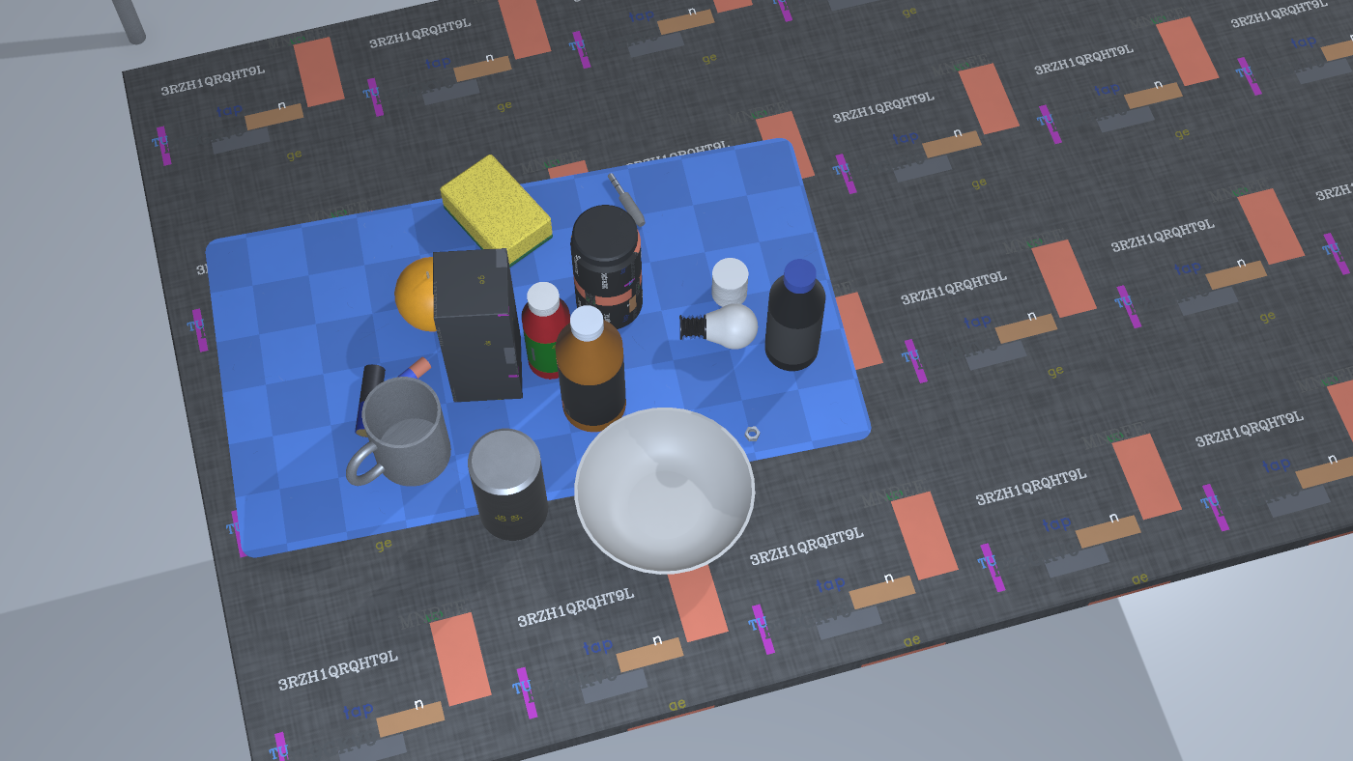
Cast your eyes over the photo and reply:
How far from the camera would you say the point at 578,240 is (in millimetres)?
1837

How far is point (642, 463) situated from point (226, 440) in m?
0.407

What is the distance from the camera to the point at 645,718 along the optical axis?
178.6 centimetres

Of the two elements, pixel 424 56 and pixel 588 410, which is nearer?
pixel 588 410

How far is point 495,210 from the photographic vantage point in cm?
197.4

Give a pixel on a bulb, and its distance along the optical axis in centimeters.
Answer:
[723,326], 191.4 centimeters

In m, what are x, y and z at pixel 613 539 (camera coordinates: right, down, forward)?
(-0.060, 0.150, 1.842)

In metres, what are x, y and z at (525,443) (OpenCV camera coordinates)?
(-0.137, 0.057, 1.770)

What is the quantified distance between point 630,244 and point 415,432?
0.936ft

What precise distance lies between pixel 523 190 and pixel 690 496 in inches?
14.39

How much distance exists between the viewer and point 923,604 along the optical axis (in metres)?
1.831

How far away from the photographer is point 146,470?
9.248 feet

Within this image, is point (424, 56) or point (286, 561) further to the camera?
point (424, 56)

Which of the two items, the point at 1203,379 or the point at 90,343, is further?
the point at 90,343

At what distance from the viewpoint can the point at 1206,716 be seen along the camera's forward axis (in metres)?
2.659

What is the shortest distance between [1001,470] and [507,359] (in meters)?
0.488

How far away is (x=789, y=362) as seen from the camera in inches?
75.60

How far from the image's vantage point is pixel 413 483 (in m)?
1.877
